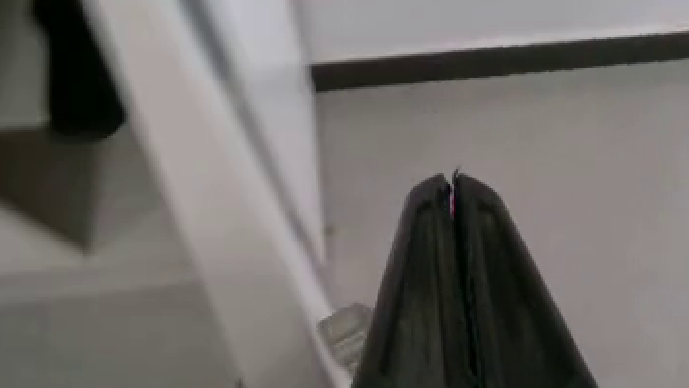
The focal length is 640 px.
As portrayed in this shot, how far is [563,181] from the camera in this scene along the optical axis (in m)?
0.931

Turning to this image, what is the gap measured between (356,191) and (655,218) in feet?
1.459

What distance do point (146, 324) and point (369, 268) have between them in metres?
0.362

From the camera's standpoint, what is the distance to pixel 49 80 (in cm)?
66.9

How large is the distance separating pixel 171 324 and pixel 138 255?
0.176 m

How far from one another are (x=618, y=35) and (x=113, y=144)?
762 mm

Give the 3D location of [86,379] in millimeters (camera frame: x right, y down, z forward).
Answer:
(-383, 278, 977)

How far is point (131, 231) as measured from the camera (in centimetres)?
88.2

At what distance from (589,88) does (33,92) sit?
2.441 feet

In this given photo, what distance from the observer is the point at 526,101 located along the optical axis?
0.964 m

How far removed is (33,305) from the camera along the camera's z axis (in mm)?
998

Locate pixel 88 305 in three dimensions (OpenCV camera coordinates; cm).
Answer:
(-38.6, 17.1, 100.0)

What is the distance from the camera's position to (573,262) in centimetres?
90.3

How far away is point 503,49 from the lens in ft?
3.177

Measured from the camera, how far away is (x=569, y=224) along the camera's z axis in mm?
916

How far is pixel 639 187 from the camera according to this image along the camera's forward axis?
91.9 centimetres

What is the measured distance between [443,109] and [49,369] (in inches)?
27.86

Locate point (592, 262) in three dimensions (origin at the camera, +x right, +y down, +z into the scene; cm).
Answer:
(36.3, 10.0, 90.1)
